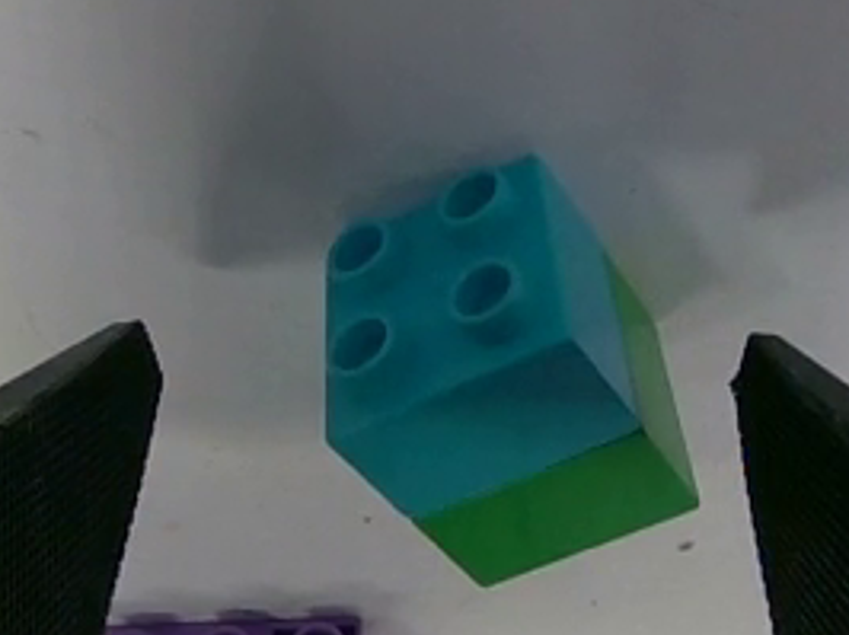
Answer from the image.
**Would a 5cm slot accommodate the light blue brick at x=477, y=365 widthwise? (yes/no)**
Yes

